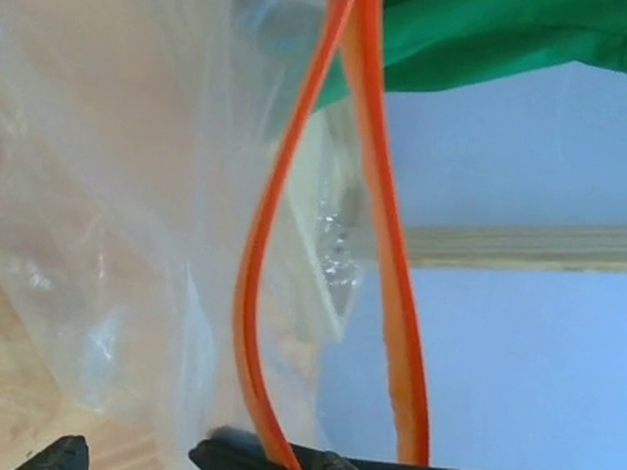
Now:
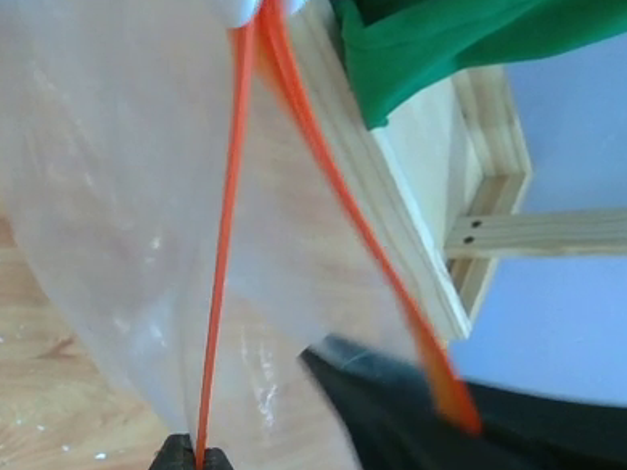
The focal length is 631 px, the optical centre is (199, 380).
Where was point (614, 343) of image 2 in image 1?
[460, 346]
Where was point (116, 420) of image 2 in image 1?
[26, 434]
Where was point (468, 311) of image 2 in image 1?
[340, 317]
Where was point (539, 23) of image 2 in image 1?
[433, 60]
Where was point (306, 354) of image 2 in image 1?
moved
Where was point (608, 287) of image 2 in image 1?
[454, 296]
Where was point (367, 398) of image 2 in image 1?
moved
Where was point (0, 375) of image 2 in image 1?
out of view
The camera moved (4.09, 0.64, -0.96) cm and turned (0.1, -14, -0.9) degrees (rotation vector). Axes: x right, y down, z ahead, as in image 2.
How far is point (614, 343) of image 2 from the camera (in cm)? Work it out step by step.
In image 1: (460, 346)
Lens distortion: too large to triangulate
Estimated depth ≈ 64.2 cm
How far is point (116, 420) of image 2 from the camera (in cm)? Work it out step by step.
In image 1: (26, 434)
Lens distortion: small
Without the rotation = (26, 434) rotated by (-0.1, 14, 0.9) degrees = (184, 432)
Disparity in x = 184 − 116 = 68 px
Pixels from centre = 184 − 199 = -15 px
Depth = (focal length × move right − pixels from centre × move ahead) / disparity = (631 × 4.09 − (-15) × (-0.96)) / 68 = (2580.79 − 14.4) / 68 = 2566.39 / 68 = 37.7 cm
